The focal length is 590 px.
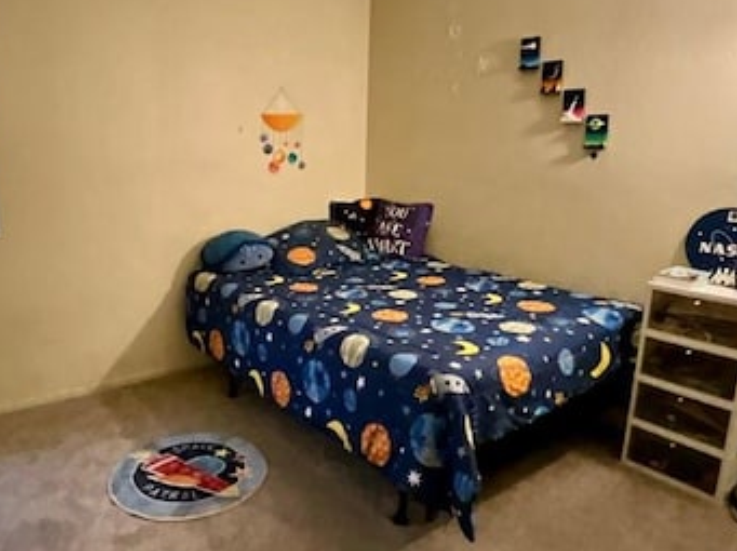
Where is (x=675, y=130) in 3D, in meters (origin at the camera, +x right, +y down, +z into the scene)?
(1.23, -0.59, 2.50)

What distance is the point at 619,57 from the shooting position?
2614 mm

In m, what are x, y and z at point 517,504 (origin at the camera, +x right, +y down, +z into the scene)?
(0.52, 0.83, 2.16)

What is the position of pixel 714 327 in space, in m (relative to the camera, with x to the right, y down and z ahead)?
(1.26, 0.19, 2.27)

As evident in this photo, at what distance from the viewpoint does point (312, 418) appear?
2.22m

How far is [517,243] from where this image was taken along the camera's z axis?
121 inches

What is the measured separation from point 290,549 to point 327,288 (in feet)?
4.04

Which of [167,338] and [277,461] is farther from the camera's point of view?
[167,338]

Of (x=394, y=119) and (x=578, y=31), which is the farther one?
(x=394, y=119)

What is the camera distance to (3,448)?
2.34 m

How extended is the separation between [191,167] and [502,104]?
5.38 feet

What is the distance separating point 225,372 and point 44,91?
159 centimetres

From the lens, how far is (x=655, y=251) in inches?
102

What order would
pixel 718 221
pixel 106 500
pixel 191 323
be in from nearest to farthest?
pixel 106 500 < pixel 718 221 < pixel 191 323

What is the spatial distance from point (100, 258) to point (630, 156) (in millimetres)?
2502

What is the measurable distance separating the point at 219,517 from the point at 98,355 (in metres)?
1.34

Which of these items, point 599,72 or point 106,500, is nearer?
point 106,500

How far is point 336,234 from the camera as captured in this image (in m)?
3.32

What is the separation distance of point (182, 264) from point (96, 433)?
100 centimetres

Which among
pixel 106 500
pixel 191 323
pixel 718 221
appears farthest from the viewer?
pixel 191 323

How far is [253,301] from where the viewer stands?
2602mm

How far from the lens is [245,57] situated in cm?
311

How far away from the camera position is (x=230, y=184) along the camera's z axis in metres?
3.19
